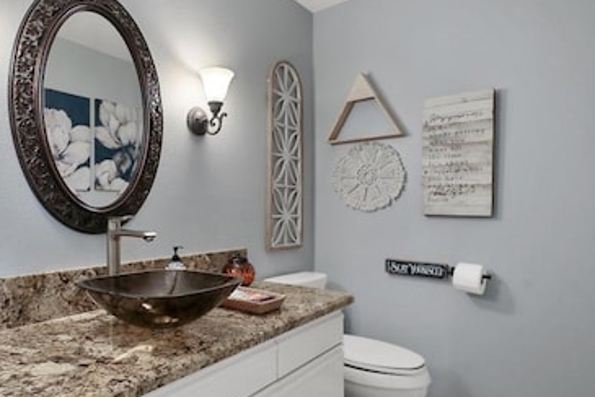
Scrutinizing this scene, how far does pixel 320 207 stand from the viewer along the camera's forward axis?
273 cm

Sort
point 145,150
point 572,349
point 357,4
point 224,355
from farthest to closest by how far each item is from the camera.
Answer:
point 357,4 → point 572,349 → point 145,150 → point 224,355

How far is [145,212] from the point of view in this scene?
5.05ft

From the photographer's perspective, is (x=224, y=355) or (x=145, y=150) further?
(x=145, y=150)

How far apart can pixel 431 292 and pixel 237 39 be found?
1.75m

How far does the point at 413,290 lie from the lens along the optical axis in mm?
2443

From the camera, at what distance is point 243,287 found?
1.72 meters

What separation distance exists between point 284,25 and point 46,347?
225 centimetres

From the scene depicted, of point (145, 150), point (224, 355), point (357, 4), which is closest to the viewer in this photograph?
point (224, 355)

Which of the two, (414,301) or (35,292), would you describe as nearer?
(35,292)

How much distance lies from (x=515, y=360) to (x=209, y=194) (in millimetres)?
1718

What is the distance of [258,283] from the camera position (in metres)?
2.04

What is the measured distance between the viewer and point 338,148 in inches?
106

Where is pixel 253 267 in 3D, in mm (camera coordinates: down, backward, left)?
(366, -2058, 250)

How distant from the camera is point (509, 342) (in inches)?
87.3

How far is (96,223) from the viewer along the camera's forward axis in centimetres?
132

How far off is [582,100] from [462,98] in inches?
18.6

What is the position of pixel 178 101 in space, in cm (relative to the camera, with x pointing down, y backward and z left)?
(-44, -172, 55)

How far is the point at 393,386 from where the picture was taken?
6.20 ft

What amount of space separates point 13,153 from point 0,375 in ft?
2.23

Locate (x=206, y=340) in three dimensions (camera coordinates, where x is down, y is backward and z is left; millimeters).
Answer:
(399, -1060, 261)

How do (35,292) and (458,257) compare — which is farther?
(458,257)

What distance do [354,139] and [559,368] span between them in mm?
1521
